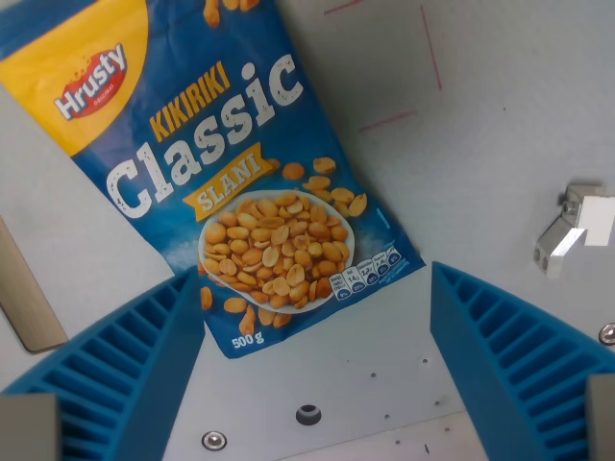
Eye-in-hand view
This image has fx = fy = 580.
[request] In three-dimensional space, how far apart are the point at 401,150 and the point at 540,270 (cm)? Digits only.
[reply] 12.3
[request] How far into the scene is the point at 216,161, counting from the camera (cm)? Digits only.
[reply] 30.2
[request] Taking depth into account, what's the distance between the point at 423,161 and the point at 196,407 (cm)? Digits only.
[reply] 23.1
[request] Identify the one closer to the camera: the point at 401,150 or the point at 196,407.
[reply] point at 401,150
[request] What's the distance between the point at 254,309 and the point at 465,212 (cm)? Digits only.
[reply] 14.2
[request] Please tell me the depth of the point at 465,212 as seen from the camera. [cm] Digits only.
[reply] 35.7
[request] Quick one: depth of the point at 540,270 (cm)? Digits only.
[reply] 37.4
[request] Please verify whether the lens is less than 47cm from the point at 254,309.
[reply] yes
